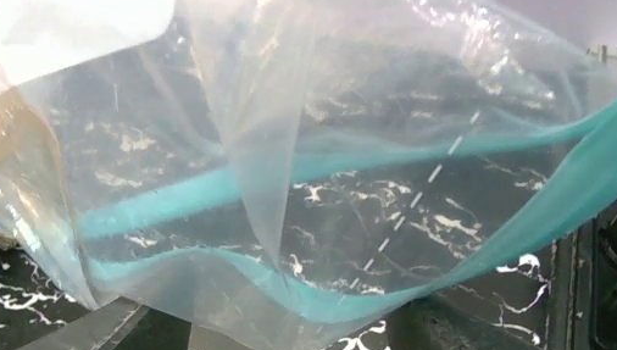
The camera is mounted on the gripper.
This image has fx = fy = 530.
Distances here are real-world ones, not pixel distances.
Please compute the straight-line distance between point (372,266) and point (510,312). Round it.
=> about 35 centimetres
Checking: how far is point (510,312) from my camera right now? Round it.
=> about 40 centimetres
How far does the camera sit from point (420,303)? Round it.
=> about 11 centimetres
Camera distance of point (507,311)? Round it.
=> about 40 centimetres
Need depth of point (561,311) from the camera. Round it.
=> about 40 centimetres
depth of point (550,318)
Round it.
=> about 40 centimetres
